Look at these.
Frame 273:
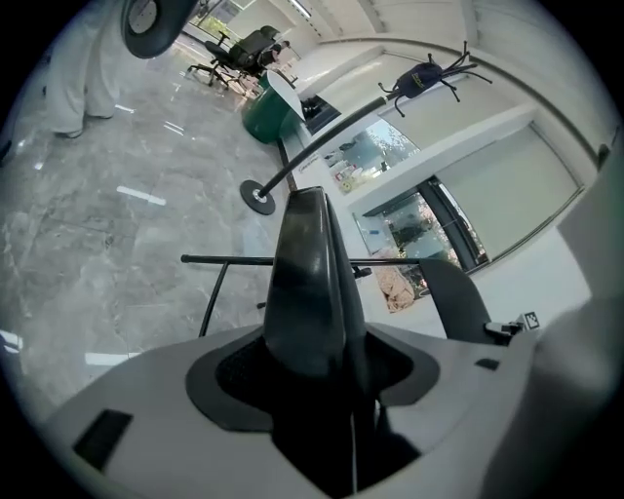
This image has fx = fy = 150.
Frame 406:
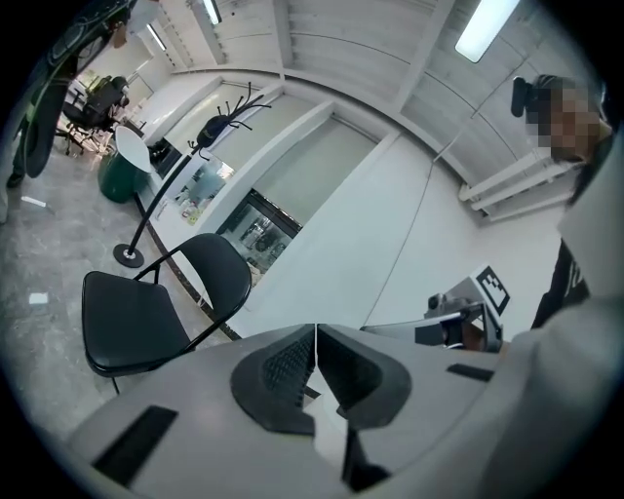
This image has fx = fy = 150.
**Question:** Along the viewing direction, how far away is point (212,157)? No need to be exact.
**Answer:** 146 centimetres

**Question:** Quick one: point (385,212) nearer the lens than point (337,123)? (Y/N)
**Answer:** Y

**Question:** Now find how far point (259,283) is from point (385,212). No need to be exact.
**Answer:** 119 centimetres

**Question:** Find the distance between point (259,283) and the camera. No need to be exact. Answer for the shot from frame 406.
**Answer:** 109 centimetres

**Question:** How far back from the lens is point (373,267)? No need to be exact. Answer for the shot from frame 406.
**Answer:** 111 centimetres

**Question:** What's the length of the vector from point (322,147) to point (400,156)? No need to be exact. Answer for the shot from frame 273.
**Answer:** 80 centimetres

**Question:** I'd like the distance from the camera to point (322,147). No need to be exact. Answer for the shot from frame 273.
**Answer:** 139 centimetres

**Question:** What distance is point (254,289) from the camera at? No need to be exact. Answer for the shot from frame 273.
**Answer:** 64 centimetres

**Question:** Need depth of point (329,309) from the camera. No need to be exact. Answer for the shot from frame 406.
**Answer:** 108 centimetres

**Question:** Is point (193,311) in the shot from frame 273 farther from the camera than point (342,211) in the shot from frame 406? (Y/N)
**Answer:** N

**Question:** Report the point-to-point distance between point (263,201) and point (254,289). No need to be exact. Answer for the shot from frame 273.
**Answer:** 63 centimetres

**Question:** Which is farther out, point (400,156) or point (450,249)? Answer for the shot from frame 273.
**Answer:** point (400,156)

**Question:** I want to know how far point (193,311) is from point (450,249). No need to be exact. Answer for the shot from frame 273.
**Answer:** 147 centimetres

